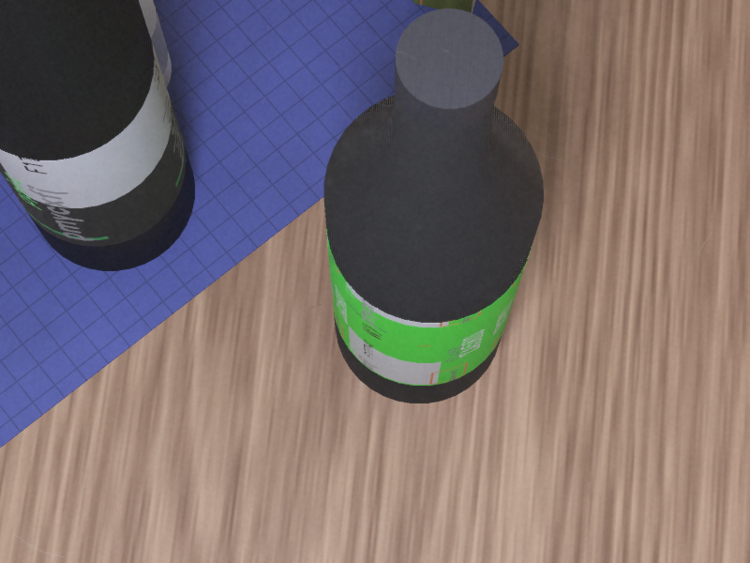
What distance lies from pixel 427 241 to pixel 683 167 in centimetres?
26.8

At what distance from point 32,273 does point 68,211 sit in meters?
0.095

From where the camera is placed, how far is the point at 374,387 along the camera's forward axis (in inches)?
28.55

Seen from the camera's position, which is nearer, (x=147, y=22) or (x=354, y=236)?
(x=354, y=236)

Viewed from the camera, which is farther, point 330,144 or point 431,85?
point 330,144

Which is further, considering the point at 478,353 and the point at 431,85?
the point at 478,353

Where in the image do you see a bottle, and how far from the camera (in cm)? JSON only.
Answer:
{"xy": [430, 216], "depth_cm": 52.1}

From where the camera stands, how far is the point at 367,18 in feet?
2.563

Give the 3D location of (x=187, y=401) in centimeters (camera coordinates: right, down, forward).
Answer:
(-8.4, 5.4, 73.2)

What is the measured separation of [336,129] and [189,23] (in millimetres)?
88

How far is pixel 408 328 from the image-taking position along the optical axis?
0.599 metres

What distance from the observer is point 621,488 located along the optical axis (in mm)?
722

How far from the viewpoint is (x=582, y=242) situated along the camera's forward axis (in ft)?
2.469

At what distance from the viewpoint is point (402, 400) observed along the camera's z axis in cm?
72.8

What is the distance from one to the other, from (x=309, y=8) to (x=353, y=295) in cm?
23.1

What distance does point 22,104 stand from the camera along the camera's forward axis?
1.838 feet

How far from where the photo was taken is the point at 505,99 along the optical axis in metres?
0.771

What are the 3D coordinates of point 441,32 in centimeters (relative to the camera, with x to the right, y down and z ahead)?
(1.8, -6.9, 45.4)
